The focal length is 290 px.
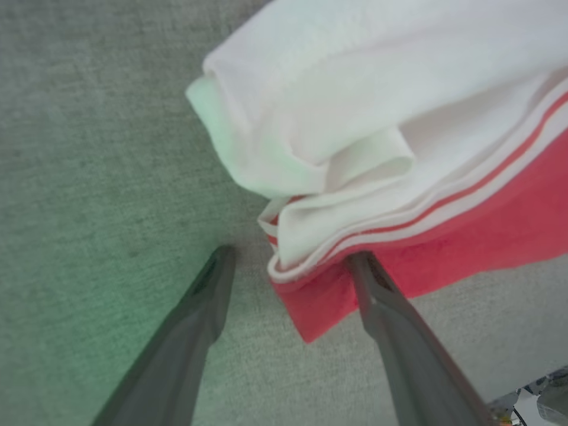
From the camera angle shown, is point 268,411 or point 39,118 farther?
point 268,411

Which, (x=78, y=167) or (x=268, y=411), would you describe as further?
(x=268, y=411)

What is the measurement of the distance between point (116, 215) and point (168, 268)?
0.081 ft

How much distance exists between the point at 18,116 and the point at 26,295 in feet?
0.189

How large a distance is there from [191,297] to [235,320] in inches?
1.56

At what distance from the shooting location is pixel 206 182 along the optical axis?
96 mm

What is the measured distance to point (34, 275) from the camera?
0.096 m

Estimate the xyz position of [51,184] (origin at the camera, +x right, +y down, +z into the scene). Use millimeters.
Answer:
(-70, -8, 89)

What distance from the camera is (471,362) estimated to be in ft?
0.520

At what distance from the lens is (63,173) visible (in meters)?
0.088

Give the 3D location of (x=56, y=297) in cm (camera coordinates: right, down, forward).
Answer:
(-7.7, 2.8, 10.0)

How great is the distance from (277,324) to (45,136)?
0.102 m

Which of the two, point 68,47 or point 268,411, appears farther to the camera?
point 268,411

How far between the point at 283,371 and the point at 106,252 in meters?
0.089

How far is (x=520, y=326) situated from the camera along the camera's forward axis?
0.161 m

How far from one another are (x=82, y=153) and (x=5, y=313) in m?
0.062

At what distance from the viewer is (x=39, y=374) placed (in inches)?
4.24

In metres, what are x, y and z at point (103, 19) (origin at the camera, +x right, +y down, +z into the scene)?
(-0.048, -0.052, 0.076)

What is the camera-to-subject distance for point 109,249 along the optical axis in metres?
0.098

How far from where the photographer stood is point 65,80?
0.261 feet

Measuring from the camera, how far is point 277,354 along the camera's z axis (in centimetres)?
12.7
